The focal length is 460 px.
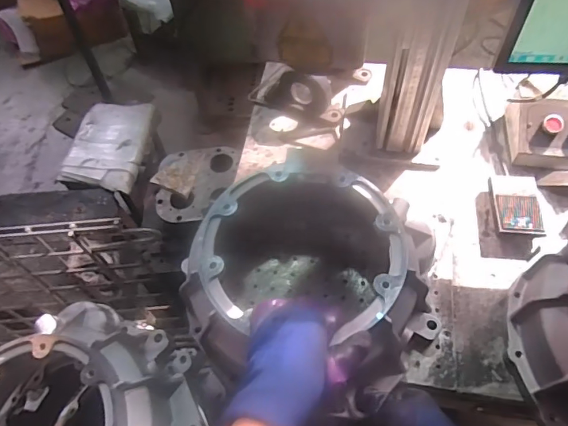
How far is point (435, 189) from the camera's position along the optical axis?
73.4cm

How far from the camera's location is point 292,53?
1.278ft

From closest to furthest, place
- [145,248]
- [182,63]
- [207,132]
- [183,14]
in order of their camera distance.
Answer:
1. [145,248]
2. [183,14]
3. [182,63]
4. [207,132]

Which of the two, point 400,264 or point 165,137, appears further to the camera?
point 165,137

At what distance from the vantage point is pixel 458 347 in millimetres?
600

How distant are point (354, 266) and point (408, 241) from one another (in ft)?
0.375

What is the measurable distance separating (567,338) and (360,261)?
260 millimetres

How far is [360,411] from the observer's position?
529mm

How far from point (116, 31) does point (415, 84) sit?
210.0 centimetres

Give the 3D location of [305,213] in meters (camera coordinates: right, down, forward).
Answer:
(0.033, 0.001, 0.711)

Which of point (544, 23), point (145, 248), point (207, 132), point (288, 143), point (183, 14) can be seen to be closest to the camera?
point (544, 23)

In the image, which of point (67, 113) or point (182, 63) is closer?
point (182, 63)

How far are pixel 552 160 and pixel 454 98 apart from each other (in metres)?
0.206

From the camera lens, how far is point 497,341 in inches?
23.64

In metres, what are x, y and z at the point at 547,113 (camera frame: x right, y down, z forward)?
(0.429, -0.163, 0.745)

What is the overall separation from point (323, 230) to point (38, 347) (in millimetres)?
416

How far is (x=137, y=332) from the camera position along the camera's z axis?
2.213 feet

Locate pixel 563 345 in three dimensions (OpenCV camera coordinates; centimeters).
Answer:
(31.0, 14.7, 51.7)

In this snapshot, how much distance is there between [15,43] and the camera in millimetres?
2018

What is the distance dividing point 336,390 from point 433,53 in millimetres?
441

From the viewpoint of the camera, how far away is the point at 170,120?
206.3 cm

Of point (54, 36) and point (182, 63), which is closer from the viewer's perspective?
point (182, 63)

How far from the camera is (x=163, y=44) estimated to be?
205.6cm
